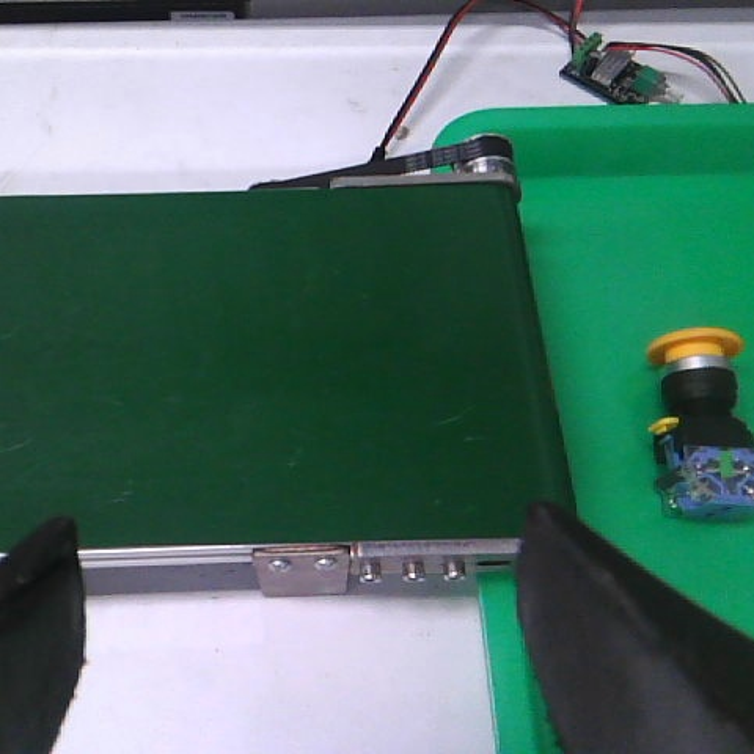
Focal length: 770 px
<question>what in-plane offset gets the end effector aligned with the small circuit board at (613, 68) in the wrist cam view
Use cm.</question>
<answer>right by 16.7, then up by 7.0</answer>
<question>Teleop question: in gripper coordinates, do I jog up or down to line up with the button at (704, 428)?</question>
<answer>down</answer>
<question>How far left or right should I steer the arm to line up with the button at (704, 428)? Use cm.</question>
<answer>right by 15.8</answer>
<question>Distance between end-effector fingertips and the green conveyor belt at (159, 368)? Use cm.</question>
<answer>17.6</answer>
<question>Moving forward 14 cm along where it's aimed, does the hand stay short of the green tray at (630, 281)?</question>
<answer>Yes</answer>
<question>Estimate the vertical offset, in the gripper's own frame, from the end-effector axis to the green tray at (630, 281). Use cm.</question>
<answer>down by 2.6</answer>
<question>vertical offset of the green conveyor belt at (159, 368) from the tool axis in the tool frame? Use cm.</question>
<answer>down by 3.1</answer>
